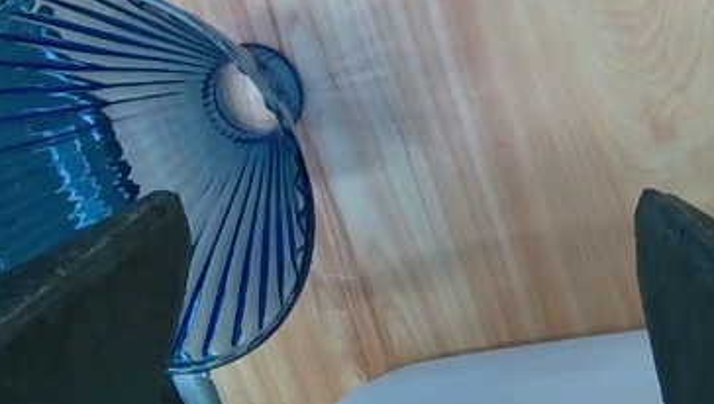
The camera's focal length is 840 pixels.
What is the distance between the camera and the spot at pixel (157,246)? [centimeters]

13.9 centimetres

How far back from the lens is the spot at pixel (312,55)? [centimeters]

25.1 centimetres

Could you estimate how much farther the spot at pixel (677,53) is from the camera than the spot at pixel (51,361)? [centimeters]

11.9 centimetres

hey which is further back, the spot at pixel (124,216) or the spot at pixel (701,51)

the spot at pixel (701,51)

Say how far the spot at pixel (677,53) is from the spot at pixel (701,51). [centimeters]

0.6 centimetres

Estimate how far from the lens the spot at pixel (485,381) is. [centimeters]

23.6 centimetres

